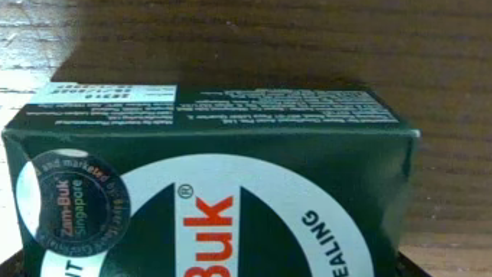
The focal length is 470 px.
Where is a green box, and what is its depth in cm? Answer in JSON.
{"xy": [212, 198], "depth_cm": 7.0}
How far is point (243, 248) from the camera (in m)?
0.072
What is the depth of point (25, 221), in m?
0.070
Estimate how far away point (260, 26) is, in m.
0.087
